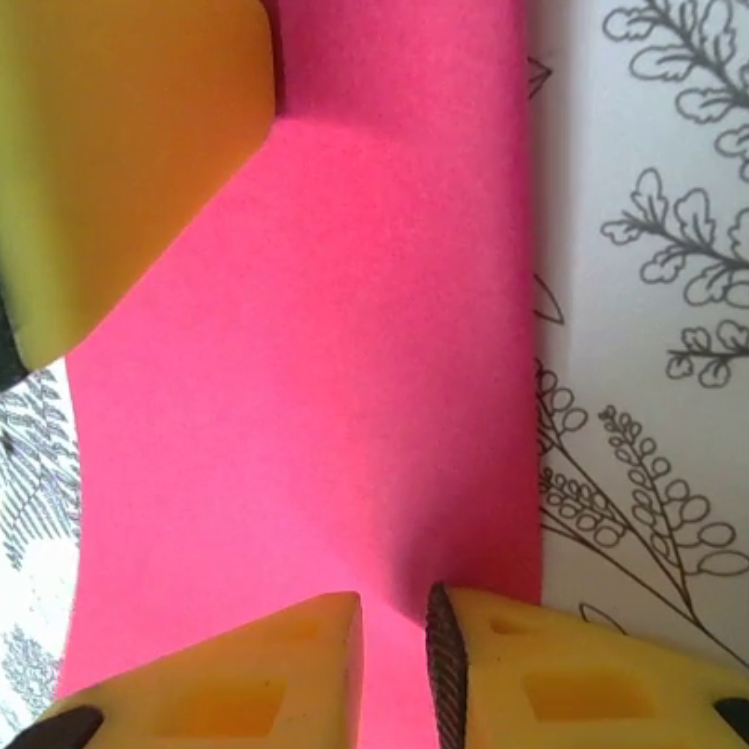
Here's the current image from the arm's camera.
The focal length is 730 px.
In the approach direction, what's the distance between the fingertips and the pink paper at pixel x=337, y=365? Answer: 1 centimetre
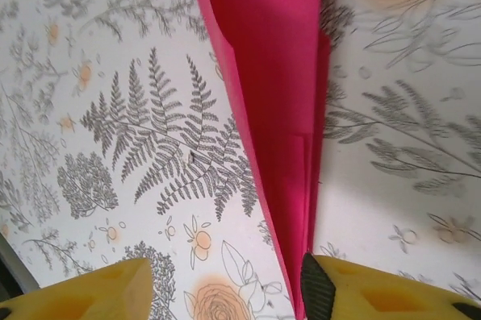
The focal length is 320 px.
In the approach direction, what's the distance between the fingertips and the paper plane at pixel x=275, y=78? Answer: 8 centimetres
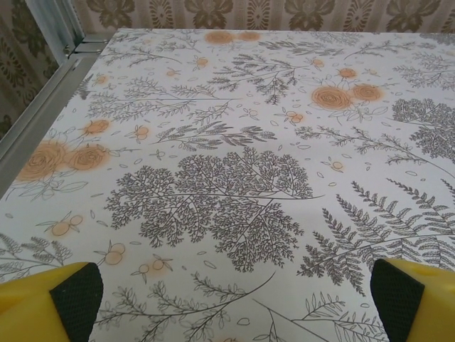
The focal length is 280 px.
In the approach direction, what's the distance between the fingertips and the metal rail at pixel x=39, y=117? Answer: 21 centimetres
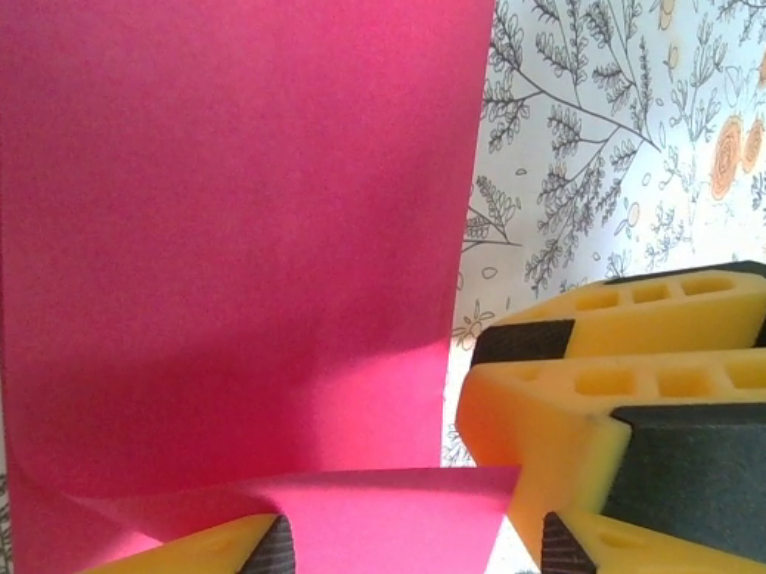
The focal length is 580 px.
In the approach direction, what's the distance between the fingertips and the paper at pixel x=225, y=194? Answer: 2 centimetres
